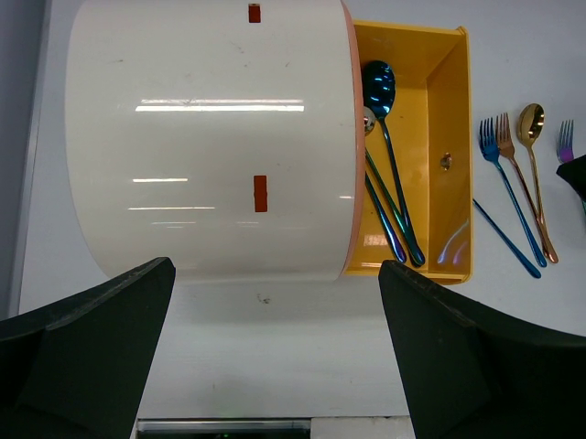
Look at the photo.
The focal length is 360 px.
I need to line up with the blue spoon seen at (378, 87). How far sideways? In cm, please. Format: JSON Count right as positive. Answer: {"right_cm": 9.1}
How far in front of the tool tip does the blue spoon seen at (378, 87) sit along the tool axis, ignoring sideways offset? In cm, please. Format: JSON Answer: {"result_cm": 24.4}
